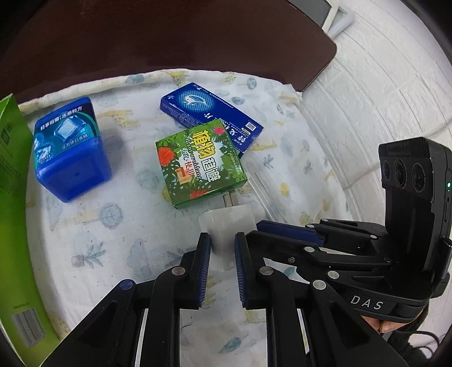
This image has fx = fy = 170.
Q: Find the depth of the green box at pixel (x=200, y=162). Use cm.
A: 12.7cm.
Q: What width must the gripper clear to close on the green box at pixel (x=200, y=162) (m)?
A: 0.057m.
